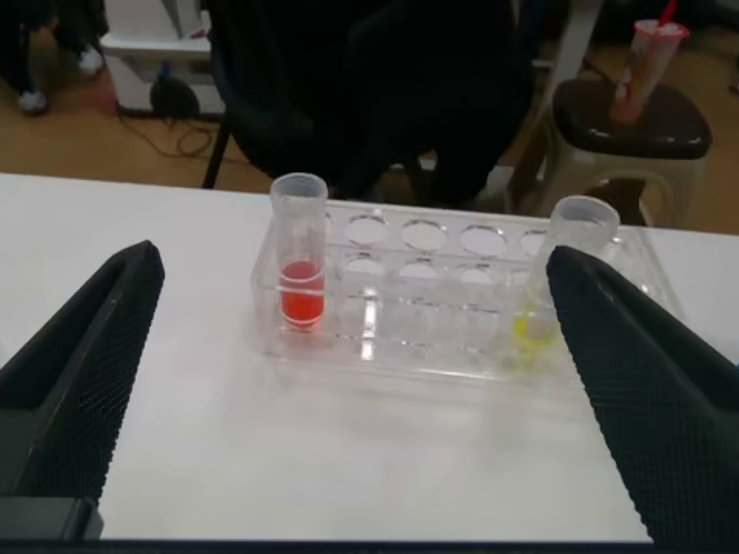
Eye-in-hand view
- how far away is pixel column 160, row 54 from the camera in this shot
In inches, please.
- 70.0in
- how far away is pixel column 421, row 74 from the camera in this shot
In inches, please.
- 32.1in
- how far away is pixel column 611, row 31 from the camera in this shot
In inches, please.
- 102.5in
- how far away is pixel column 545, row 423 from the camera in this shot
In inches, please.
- 12.3in
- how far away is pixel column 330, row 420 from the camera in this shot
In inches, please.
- 11.9in
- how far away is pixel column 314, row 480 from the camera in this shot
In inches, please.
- 10.9in
